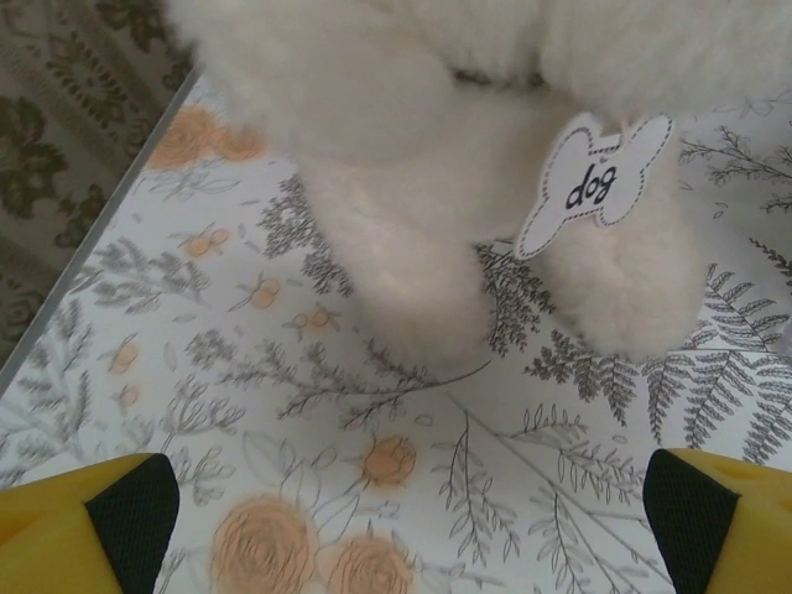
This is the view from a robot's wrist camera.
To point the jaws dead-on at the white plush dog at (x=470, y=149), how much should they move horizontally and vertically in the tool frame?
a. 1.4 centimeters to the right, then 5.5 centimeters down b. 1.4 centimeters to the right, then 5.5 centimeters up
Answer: b
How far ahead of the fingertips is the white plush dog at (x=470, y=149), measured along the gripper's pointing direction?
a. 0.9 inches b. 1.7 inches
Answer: b
